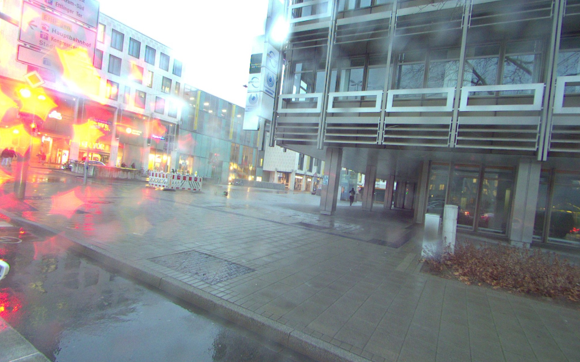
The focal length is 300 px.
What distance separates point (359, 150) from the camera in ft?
45.6

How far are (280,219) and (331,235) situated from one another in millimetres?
2818

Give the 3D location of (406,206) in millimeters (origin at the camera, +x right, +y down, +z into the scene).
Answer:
(13249, 2778, 33973)

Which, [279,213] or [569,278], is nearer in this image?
[569,278]

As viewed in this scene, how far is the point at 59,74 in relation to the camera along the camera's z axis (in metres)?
9.85

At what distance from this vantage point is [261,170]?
7993 centimetres

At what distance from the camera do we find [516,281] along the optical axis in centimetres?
551

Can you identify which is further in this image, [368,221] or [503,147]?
[368,221]

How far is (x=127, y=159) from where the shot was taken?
5011 cm

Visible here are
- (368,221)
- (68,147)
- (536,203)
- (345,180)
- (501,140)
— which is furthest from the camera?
(68,147)

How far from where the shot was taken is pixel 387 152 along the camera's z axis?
13665mm

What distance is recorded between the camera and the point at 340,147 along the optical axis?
13.7 meters

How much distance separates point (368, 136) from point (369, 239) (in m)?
4.61

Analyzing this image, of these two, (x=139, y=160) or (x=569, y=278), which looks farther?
(x=139, y=160)

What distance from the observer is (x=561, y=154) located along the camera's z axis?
986 centimetres

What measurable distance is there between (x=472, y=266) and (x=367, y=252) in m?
2.13

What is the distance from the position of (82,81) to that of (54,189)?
5325 mm

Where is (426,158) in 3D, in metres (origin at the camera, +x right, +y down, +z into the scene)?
(6.60, -1.05, 14.57)

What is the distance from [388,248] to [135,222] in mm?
6499

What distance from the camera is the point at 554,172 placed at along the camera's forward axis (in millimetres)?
12277

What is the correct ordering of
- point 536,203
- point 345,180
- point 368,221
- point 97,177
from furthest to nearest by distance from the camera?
point 345,180
point 97,177
point 368,221
point 536,203

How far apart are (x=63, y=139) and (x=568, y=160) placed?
61.6 metres

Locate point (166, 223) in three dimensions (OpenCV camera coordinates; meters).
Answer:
(-3.21, 1.07, 7.82)
